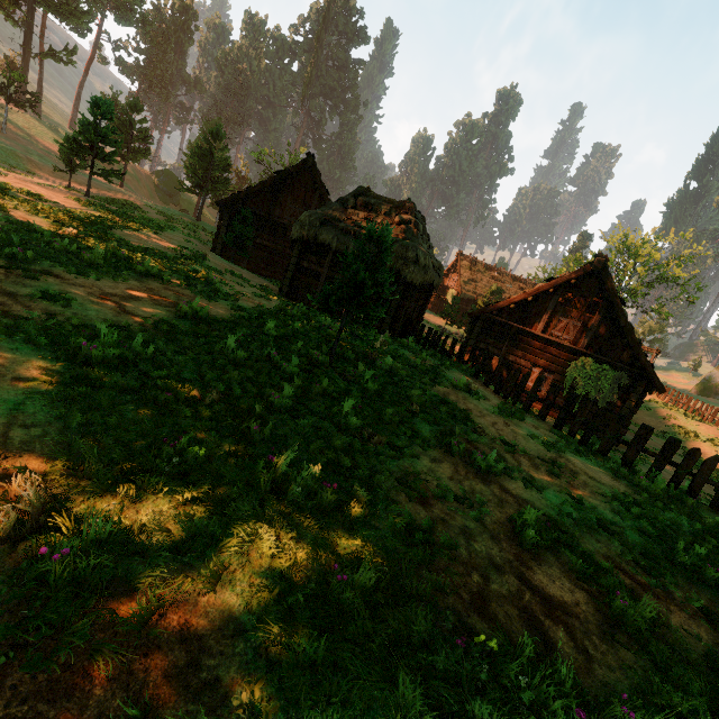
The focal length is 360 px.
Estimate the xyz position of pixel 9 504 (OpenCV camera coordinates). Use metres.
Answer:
(-2.54, 1.05, 2.61)

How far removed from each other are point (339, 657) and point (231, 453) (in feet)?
8.21

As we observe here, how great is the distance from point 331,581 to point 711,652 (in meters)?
4.61

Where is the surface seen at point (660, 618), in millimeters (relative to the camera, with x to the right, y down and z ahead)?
(3713, 3199, 4441)

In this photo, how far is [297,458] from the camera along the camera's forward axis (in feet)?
16.1

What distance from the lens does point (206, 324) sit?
881 centimetres

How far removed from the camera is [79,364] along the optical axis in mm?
5086

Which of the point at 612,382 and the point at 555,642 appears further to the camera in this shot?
the point at 612,382

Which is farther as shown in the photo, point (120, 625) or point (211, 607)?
point (211, 607)

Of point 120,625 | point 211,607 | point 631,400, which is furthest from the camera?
point 631,400

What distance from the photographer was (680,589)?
17.0 feet

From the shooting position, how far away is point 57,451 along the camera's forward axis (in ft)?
11.6

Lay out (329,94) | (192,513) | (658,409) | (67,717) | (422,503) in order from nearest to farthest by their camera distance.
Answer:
(67,717) < (192,513) < (422,503) < (658,409) < (329,94)

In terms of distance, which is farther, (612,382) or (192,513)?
(612,382)

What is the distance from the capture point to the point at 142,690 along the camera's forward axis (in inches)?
83.6

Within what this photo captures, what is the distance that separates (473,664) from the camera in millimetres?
2914

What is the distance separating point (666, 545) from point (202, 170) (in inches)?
1633

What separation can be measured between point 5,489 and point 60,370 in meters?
2.33

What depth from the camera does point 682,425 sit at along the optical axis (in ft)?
83.0

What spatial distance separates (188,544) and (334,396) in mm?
4378

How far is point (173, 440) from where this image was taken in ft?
14.3

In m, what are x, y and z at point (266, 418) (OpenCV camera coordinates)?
(-1.43, 0.91, 5.54)

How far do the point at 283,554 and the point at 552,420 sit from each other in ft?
57.2
